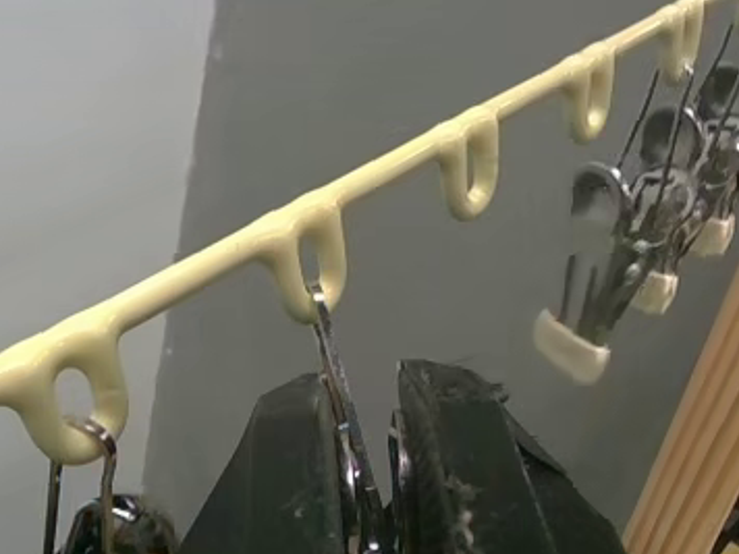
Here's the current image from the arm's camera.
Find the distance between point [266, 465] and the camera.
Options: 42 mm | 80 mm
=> 80 mm
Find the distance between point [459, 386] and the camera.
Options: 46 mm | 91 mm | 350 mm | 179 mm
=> 91 mm
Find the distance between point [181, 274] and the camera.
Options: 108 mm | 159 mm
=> 108 mm
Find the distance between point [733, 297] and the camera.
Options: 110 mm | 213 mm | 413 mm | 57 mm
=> 413 mm
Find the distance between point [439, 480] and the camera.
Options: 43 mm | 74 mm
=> 74 mm
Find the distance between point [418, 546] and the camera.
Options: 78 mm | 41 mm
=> 78 mm
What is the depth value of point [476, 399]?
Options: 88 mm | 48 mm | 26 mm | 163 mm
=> 88 mm
